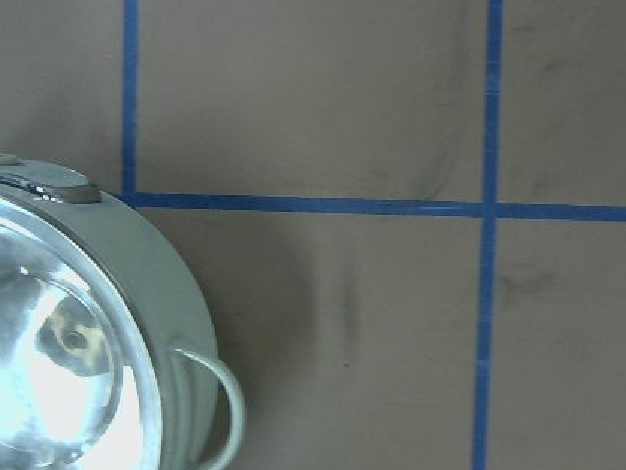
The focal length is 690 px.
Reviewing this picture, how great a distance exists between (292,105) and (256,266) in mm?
111

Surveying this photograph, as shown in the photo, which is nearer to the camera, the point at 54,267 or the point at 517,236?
the point at 54,267

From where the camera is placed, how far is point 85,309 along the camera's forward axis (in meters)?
0.423

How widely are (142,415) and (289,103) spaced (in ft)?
0.731

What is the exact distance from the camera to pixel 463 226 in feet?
1.501

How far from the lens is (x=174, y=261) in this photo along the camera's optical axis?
0.428 meters

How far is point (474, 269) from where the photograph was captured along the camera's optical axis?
1.505 ft

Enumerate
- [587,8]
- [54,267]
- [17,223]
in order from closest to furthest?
[17,223]
[54,267]
[587,8]

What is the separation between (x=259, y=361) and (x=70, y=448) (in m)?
0.128

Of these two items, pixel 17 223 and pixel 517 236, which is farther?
pixel 517 236

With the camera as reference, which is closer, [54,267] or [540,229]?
[54,267]

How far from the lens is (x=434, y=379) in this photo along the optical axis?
0.465 meters

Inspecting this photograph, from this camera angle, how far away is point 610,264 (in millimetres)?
452

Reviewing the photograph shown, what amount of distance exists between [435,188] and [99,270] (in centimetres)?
22.5

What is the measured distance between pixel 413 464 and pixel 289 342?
119 mm

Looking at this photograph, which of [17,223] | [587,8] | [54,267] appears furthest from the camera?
[587,8]

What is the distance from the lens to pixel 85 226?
1.177ft

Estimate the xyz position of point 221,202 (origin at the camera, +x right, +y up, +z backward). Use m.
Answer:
(-0.061, 0.022, -0.469)

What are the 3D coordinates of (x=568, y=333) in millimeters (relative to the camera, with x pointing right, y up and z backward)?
(171, -66, -456)

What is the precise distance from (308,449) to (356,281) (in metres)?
0.122

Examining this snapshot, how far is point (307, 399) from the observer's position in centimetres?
47.3

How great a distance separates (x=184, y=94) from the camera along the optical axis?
46.7 centimetres

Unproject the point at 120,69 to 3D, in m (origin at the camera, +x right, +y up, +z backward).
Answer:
(-0.129, 0.112, -0.469)
